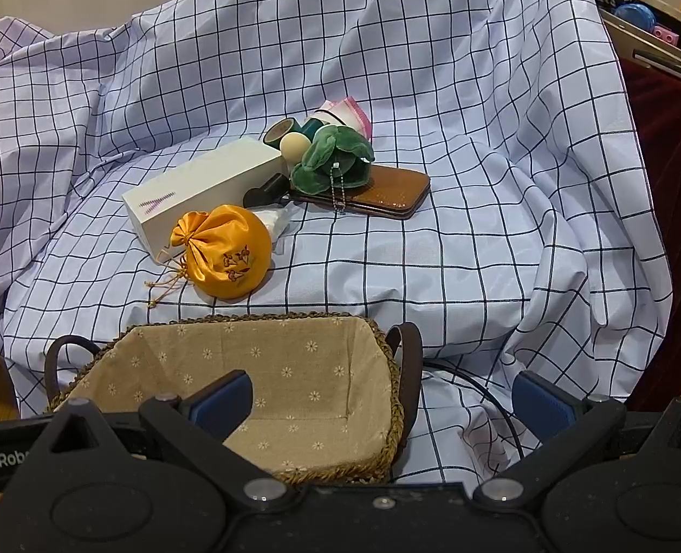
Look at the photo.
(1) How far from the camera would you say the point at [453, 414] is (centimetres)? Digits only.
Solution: 31.7
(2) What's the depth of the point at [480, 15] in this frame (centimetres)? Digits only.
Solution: 48.7
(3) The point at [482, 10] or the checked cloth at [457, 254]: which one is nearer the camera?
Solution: checked cloth at [457, 254]
